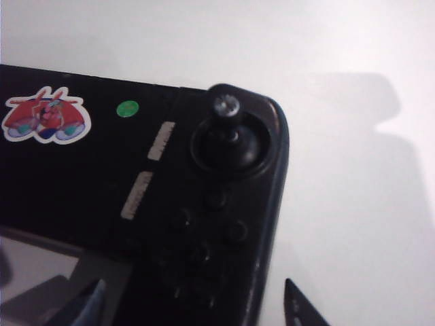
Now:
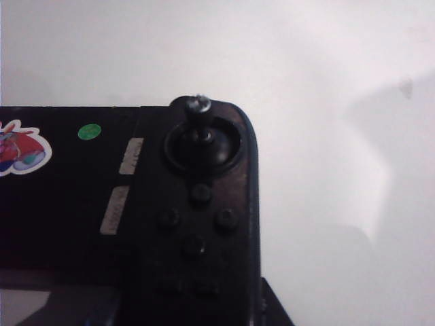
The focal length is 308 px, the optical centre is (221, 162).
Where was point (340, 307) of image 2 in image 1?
out of view
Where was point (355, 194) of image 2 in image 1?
out of view
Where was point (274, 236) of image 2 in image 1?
[376, 229]
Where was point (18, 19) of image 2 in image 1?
out of view
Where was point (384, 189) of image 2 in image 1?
out of view
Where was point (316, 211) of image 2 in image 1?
[425, 209]
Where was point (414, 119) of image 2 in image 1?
out of view
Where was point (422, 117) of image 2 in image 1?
out of view
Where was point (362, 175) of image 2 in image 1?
out of view
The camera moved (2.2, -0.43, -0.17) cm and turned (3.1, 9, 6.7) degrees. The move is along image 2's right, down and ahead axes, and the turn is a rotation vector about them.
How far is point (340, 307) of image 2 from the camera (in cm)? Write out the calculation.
Same point in image 1: out of view, so can't triangulate
Depth by eye ≈ 11.7 cm
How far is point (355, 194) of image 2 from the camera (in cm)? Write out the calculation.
Same point in image 1: out of view, so can't triangulate
Depth by eye ≈ 14.2 cm
